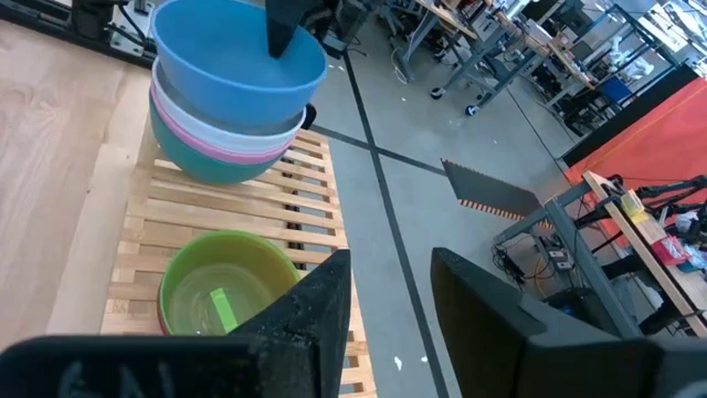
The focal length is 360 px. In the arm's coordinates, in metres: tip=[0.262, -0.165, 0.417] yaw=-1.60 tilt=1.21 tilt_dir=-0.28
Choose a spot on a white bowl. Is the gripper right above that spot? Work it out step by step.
White bowl: pixel (225, 122)
Going straight down, the gripper lands: below the image
Error right in the image ≈ -0.060 m
Error up in the image ≈ 0.197 m
Image right, in the arm's axes = (cos(yaw), sin(yaw)) = (cos(-1.60), sin(-1.60)) = (-0.029, -1.000)
Image up, in the arm's axes = (-sin(yaw), cos(yaw)) = (1.000, -0.029)
Move = error right × image right + error up × image up = -0.060 × (-0.029, -1.000) + 0.197 × (1.000, -0.029) = (0.199, 0.054) m
Goal = tip + move = (0.262, -0.165) + (0.199, 0.054) = (0.461, -0.111) m
Distance to move = √(0.199² + 0.054²) = 0.206 m
Lined up (within 0.02 m)? 0.206 ≥ 0.02, so no
